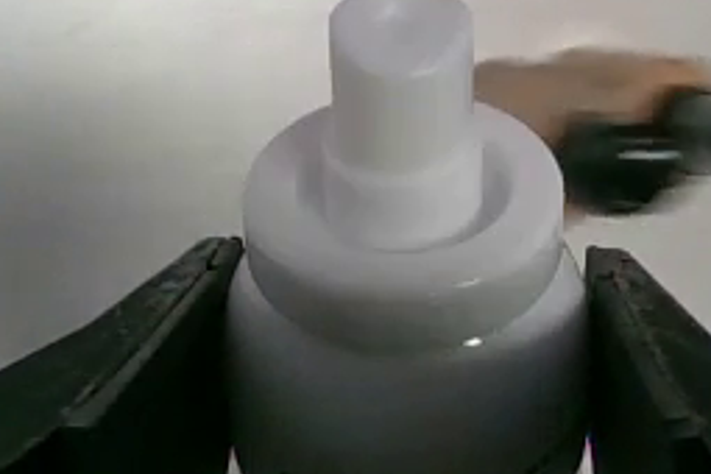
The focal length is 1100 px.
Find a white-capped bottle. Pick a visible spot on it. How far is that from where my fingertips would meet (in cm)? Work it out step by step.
Where the fingertips would meet: pixel (413, 270), depth ~ 14.9 cm
White-capped bottle: pixel (408, 296), depth ~ 10.5 cm
Ahead = object depth - fingertip depth = 10.5 - 14.9 = -4.4 cm
Right of the fingertips ~ 0.1 cm
Down from the fingertips ~ -0.2 cm
Distance = sqrt(ahead**2 + right**2 + down**2) = sqrt((-4.4)**2 + 0.1**2 + (-0.2)**2) = 4.4 cm
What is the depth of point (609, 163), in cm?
24.5
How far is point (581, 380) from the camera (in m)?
0.124
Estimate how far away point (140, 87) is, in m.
0.281
